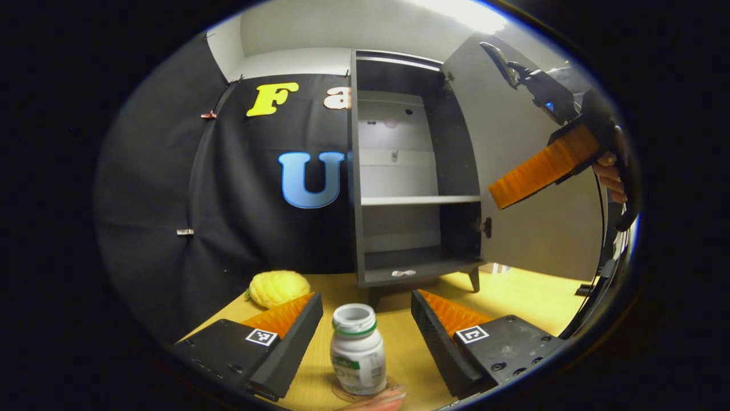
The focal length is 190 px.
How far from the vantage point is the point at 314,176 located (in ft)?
2.70

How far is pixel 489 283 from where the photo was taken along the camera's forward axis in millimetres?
490

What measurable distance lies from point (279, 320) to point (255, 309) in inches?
21.00

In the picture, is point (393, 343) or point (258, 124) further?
point (258, 124)

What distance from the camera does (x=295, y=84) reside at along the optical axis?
81.8cm

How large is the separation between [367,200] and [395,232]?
33.3cm

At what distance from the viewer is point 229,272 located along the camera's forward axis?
0.70 metres

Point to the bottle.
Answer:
(357, 349)

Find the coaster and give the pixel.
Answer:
(365, 394)

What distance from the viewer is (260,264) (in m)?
0.74

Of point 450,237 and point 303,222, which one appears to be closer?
point 450,237

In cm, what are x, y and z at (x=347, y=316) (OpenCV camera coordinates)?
(-1.5, 11.6, 14.5)

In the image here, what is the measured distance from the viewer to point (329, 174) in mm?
840

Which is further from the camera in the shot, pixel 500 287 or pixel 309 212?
pixel 309 212

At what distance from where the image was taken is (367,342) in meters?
0.12

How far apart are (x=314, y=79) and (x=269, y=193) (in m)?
0.87

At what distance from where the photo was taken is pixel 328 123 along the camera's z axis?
853 mm

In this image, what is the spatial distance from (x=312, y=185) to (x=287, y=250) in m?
0.37

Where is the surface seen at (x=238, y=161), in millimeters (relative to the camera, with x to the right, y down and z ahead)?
(-636, -270, 737)
